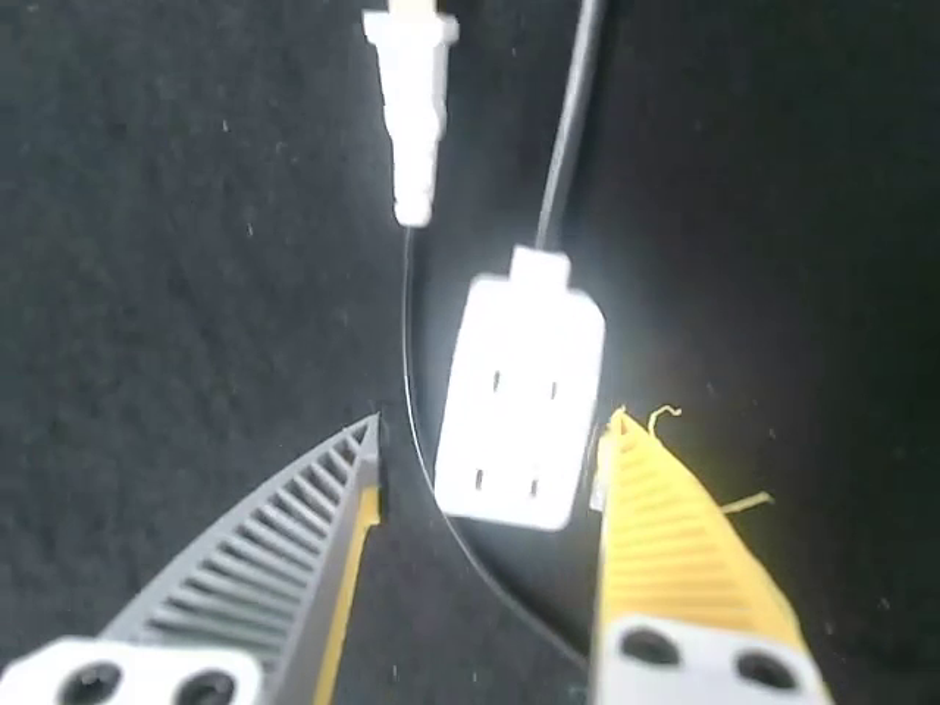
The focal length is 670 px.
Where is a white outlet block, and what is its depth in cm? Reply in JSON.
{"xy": [522, 404], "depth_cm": 13.0}
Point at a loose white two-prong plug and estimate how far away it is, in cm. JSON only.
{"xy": [411, 105], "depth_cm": 12.1}
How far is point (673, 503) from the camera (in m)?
0.102
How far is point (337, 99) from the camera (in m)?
0.135
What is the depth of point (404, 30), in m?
0.113
